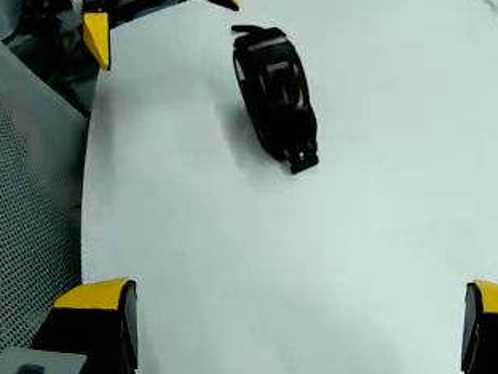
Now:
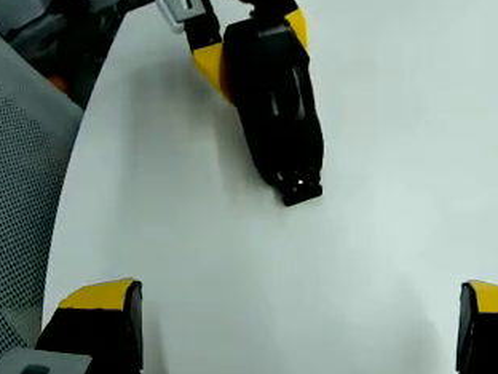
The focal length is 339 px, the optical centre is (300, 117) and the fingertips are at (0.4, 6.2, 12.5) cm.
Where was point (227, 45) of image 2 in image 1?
[237, 52]
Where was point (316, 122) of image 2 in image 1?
[310, 111]
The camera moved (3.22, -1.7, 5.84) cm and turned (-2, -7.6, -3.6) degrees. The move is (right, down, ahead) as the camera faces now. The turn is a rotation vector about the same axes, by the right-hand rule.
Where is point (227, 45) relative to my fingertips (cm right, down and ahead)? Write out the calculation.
Match in image 1: (237, 52)
Lens distortion: small
Without the rotation = (237, 52) rotated by (2, 7.6, 3.6) degrees = (287, 38)
Shift in x = 287 − 227 = 60 px
Pixels from centre = 287 − 300 = -13 px
Depth = (focal length × move right − pixels from centre × move ahead) / shift = (339 × 3.22 − (-13) × 5.84) / 60 = (1091.58 − (-75.92)) / 60 = 1167.5 / 60 = 19.5 cm
Right of the camera ≈ -4.4 cm
Down from the camera ≈ -4.3 cm
From the fingertips = (right, down, depth) − fingertips = (-4.4, -4.3, 19.5) − (0.4, 6.2, 12.5) = (-4.8, -10.5, 7.0) cm
Is that point where the fingertips would close? no
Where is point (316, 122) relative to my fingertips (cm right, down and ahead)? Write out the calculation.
Match in image 1: (310, 111)
Lens distortion: small
Without the rotation = (310, 111) rotated by (2, 7.6, 3.6) degrees = (356, 101)
Shift in x = 356 − 316 = 40 px
Pixels from centre = 356 − 300 = 56 px
Depth = (focal length × move right − pixels from centre × move ahead) / shift = (339 × 3.22 − 56 × 5.84) / 40 = (1091.58 − 327.04) / 40 = 764.54 / 40 = 19.1 cm
Right of the camera = (x − centre x) × depth / focal length = (316 − 300) × 19.1 / 339 = 0.9 cm
Down from the camera = (y − centre y) × depth / focal length = (122 − 117) × 19.1 / 339 = 0.3 cm
From the fingertips = (right, down, depth) − fingertips = (0.9, 0.3, 19.1) − (0.4, 6.2, 12.5) = (0.5, -5.9, 6.6) cm
Is that point where the fingertips would close? no
